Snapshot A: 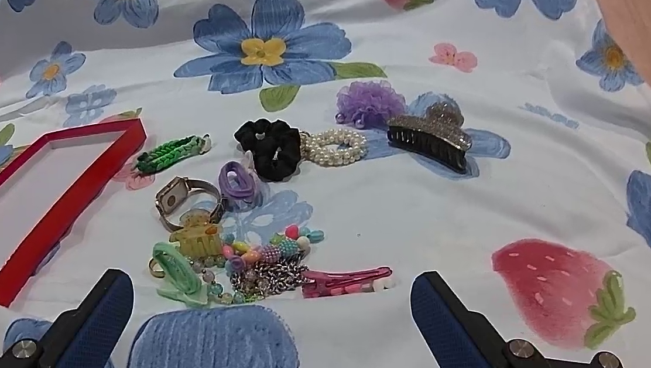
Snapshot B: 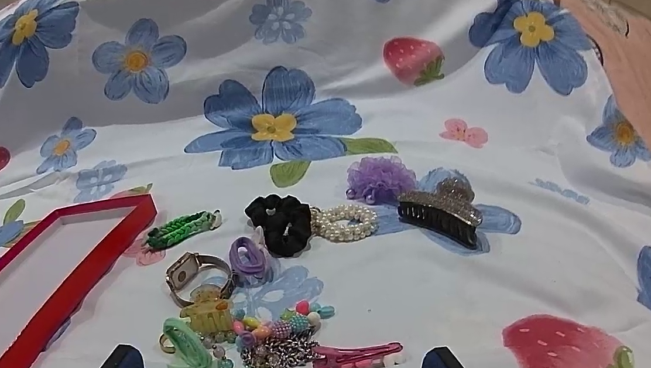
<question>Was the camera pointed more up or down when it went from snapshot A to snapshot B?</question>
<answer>up</answer>
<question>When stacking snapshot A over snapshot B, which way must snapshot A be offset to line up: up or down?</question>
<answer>down</answer>
